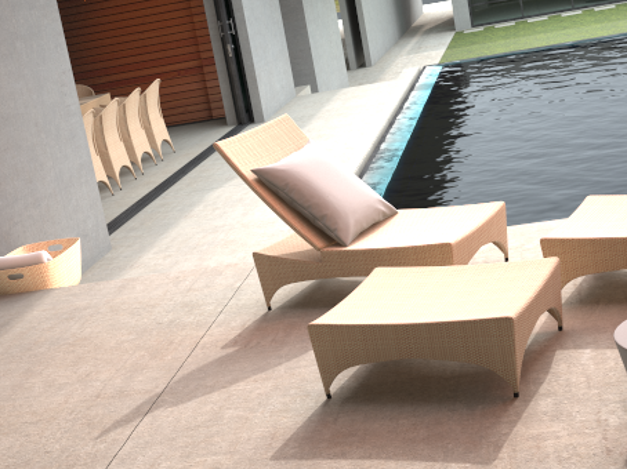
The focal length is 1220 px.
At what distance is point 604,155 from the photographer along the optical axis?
30.9ft

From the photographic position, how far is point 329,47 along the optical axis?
20.7 metres

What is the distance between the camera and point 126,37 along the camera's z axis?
64.6 ft

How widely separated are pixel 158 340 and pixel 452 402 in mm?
1833

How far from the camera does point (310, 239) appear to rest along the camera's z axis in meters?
5.56

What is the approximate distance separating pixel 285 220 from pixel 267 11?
1093cm

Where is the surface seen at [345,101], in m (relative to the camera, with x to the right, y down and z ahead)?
(0.41, -1.70, 15.62)

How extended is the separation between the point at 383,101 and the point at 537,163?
18.1ft

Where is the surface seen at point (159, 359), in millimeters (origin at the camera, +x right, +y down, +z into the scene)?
(-677, 549, 5347)

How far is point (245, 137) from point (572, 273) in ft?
5.74

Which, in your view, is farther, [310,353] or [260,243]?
[260,243]

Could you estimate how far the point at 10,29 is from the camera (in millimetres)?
8003

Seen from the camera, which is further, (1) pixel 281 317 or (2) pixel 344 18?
(2) pixel 344 18

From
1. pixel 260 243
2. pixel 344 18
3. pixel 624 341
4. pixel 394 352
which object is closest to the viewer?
pixel 624 341

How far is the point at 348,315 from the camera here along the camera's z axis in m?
4.52

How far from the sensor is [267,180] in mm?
5646

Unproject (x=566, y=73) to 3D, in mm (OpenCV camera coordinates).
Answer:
(2971, -1888, 14404)

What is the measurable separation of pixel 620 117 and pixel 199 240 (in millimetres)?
4161

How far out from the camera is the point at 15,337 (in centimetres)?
614

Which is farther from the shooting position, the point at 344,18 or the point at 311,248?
the point at 344,18

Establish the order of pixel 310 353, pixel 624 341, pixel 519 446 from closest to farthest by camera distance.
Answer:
pixel 624 341 < pixel 519 446 < pixel 310 353

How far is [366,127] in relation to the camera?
42.9 feet

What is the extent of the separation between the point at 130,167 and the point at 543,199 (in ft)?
16.8
